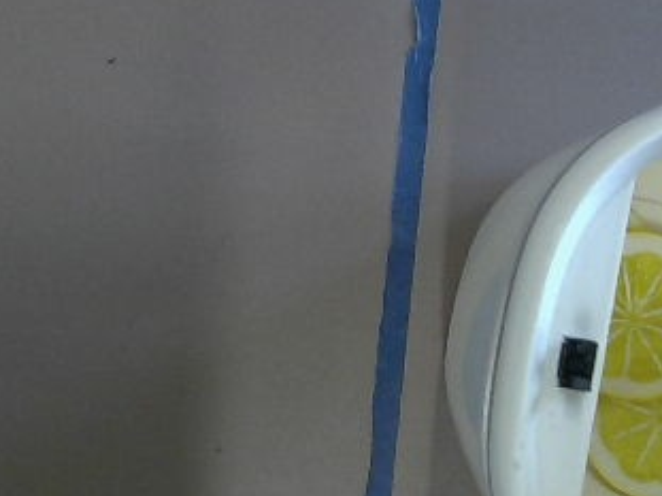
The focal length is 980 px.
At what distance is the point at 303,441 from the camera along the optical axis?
0.358 meters

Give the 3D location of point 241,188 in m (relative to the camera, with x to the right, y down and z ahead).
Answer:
(-0.032, -0.022, 0.354)

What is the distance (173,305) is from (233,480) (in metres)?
0.067

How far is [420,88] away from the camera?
353mm

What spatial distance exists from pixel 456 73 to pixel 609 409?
0.433 feet

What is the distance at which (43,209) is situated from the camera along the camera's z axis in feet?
1.160

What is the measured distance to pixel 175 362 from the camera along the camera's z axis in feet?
1.169

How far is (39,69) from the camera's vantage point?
35.1 cm

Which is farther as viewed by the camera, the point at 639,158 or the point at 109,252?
the point at 109,252

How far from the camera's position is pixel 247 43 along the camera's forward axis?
0.352 metres

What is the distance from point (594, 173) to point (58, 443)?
226 mm

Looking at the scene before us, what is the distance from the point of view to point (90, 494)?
0.358m

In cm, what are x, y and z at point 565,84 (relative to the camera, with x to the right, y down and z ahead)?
(8.4, -5.9, 35.4)

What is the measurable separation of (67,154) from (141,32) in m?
0.051

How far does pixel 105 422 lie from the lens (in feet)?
1.170

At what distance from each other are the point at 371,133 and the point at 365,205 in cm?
2.6

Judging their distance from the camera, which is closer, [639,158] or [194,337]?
[639,158]

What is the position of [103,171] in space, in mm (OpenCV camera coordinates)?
(-82, -28, 353)

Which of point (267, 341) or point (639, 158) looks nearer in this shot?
point (639, 158)

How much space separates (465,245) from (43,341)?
0.156 metres

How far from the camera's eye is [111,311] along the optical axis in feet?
1.166
